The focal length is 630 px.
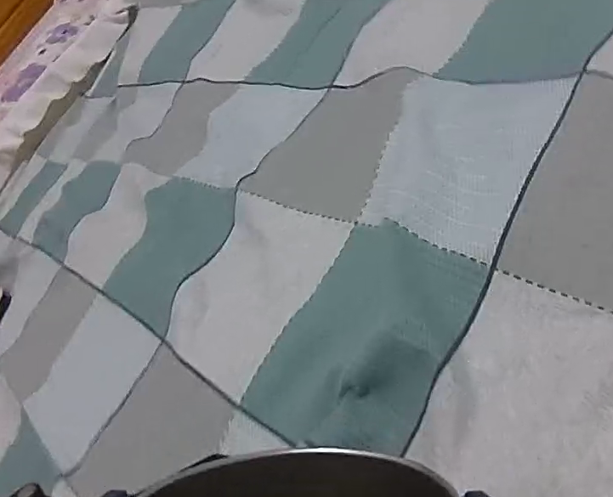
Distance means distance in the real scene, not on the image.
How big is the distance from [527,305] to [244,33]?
0.396m

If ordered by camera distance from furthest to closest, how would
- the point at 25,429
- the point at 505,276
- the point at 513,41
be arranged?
the point at 25,429
the point at 513,41
the point at 505,276

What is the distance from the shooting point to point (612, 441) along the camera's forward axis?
0.165 m

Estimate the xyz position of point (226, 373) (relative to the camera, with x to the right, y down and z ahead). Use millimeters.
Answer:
(-38, 59, 296)

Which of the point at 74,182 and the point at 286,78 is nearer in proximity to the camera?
the point at 286,78

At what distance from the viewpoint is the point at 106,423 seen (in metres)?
0.337

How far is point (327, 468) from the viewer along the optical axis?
0.435 ft

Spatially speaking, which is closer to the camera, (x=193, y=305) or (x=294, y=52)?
(x=193, y=305)

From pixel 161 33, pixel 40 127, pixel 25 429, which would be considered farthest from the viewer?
pixel 40 127

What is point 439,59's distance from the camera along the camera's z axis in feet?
1.107

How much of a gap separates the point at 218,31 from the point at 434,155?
13.43 inches

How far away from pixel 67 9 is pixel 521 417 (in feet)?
2.928

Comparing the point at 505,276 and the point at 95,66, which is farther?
the point at 95,66

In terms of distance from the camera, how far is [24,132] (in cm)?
77.0

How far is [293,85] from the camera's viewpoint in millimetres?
430

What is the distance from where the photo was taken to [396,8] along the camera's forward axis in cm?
40.6

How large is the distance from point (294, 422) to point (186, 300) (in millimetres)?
132

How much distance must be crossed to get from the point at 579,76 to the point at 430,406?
6.44 inches

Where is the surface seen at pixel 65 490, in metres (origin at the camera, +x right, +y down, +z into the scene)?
(-0.137, 0.133, 0.319)

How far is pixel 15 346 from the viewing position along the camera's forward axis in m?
0.481

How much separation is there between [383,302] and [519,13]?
0.613ft

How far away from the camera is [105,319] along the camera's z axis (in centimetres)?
40.3

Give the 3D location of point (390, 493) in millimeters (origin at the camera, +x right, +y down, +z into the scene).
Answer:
(18, 51, 125)
